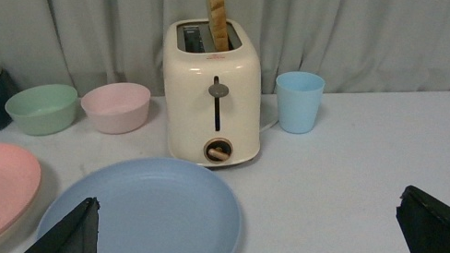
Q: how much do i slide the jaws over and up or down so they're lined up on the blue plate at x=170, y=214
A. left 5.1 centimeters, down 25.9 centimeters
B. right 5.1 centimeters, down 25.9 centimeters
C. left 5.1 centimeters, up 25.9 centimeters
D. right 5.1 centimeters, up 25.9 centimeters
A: A. left 5.1 centimeters, down 25.9 centimeters
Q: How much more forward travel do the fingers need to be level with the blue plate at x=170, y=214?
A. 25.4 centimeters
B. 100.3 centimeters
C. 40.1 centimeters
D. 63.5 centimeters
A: A. 25.4 centimeters
